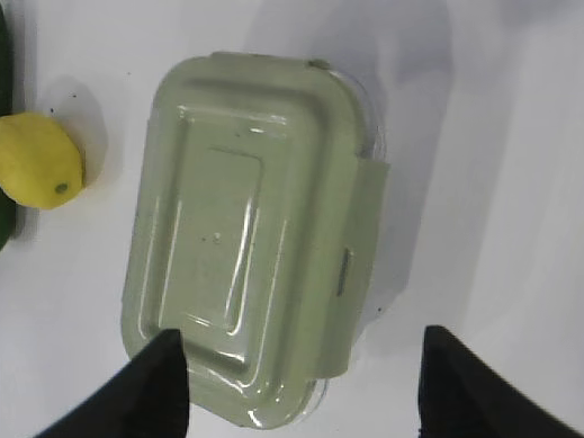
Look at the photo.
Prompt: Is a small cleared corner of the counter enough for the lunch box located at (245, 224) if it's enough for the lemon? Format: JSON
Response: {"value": "no"}

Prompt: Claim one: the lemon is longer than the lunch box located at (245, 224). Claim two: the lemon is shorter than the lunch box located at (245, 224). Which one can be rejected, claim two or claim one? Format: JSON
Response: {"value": "claim one"}

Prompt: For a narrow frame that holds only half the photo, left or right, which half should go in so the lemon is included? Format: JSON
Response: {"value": "left"}

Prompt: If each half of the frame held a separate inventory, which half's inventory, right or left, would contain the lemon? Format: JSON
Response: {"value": "left"}

